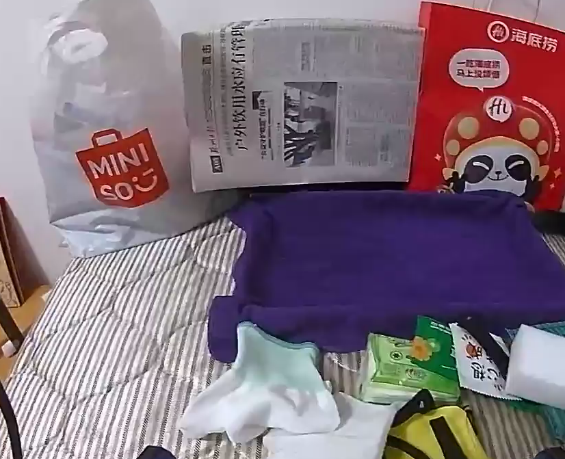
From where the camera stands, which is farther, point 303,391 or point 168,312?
point 168,312

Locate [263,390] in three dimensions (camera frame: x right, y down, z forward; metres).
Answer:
(-0.015, 0.107, 0.268)

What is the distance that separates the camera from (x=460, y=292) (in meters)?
0.394

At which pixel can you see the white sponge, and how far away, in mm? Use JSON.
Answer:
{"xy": [555, 369], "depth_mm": 251}

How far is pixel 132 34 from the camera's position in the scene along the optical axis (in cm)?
36.1

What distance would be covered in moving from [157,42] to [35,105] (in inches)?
5.54

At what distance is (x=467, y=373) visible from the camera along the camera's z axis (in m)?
0.280

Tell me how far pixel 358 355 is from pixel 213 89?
0.335 metres

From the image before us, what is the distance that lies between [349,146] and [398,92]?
0.289 ft

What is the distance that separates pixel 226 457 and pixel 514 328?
27.6 centimetres

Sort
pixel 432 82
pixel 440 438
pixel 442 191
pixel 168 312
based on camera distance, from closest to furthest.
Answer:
pixel 440 438
pixel 168 312
pixel 432 82
pixel 442 191

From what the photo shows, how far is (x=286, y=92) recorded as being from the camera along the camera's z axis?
1.563ft

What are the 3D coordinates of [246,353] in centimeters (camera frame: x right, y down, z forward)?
(-2.7, 8.9, 29.6)

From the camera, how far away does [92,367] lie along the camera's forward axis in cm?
35.3

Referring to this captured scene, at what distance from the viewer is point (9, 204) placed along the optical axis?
2.250 ft

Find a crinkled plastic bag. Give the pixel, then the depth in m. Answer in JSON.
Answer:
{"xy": [102, 128], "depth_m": 0.394}

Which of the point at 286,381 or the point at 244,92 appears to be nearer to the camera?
the point at 286,381

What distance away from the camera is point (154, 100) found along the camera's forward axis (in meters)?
0.405

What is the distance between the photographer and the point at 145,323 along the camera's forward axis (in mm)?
397
